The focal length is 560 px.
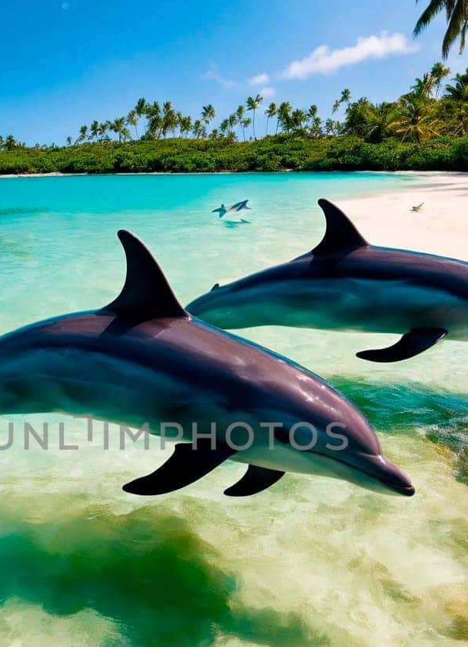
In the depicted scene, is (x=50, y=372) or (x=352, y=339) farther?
(x=352, y=339)

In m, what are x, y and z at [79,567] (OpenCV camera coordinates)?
(-1.08, 1.71, 3.64)

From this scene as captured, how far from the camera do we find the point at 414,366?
7537 mm

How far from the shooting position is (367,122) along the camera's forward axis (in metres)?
68.4

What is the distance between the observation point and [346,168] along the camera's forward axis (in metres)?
61.9

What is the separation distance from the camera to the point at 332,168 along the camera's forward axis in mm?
63514

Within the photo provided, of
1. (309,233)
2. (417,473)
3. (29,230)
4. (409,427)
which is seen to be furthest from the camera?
(29,230)

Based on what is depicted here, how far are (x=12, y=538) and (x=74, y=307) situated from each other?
699 centimetres

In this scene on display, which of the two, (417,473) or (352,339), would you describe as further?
(352,339)

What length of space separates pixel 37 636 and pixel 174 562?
1.04 metres

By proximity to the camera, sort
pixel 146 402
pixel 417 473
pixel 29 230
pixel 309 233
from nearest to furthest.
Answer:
pixel 146 402 < pixel 417 473 < pixel 309 233 < pixel 29 230

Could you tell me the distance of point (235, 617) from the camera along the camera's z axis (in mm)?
3218

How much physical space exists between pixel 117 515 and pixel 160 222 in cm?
2098

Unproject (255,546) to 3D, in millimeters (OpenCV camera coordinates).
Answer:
(161, 1613, 3913)

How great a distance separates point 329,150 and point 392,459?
6598 cm

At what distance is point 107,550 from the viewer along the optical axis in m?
3.81

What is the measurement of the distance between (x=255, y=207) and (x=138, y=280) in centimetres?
2562

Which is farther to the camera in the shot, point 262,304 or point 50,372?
point 262,304

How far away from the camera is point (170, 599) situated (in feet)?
11.0

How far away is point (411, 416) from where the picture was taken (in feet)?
19.7

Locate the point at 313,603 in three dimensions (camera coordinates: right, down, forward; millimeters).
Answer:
(505, 1759, 3367)

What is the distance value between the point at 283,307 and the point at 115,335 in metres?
2.37

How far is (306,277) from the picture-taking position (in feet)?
17.3
